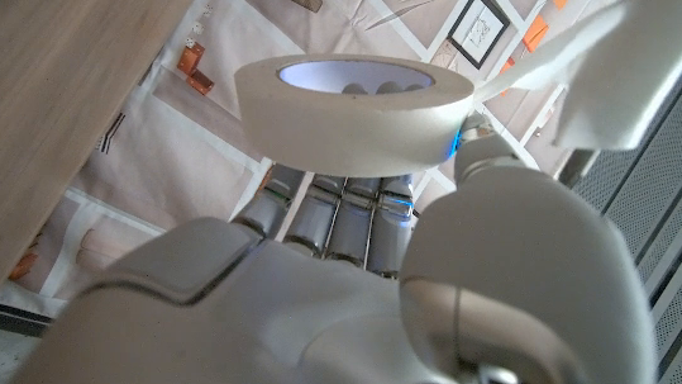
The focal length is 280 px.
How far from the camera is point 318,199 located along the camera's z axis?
0.424 ft

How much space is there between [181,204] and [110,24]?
264 millimetres

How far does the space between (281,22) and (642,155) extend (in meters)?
1.664

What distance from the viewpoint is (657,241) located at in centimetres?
101.5

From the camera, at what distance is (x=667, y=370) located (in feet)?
2.742

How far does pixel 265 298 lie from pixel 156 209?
0.523m

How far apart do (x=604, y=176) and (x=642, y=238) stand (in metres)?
0.359

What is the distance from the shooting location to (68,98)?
0.330 meters

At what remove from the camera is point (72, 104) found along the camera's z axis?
34.1cm

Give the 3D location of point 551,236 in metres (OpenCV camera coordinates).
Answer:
(0.039, 0.008, 0.050)

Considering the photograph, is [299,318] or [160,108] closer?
[299,318]

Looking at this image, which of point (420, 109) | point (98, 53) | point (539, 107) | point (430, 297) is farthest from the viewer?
point (539, 107)

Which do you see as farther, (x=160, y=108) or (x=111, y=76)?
(x=160, y=108)

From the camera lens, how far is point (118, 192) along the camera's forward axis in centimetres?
47.8

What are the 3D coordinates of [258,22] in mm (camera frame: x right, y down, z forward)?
(-131, -252, 465)

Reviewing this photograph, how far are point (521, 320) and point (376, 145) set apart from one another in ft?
0.208

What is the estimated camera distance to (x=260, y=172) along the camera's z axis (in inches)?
20.42

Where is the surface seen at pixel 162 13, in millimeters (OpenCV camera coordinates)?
(-233, -216, 388)

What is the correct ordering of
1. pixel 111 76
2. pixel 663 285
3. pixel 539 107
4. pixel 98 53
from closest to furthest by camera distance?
pixel 98 53
pixel 111 76
pixel 539 107
pixel 663 285

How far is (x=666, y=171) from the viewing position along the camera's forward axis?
110.4 cm

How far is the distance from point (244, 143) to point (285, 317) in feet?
1.569

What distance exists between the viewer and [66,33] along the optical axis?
274 millimetres

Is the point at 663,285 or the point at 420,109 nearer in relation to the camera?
the point at 420,109
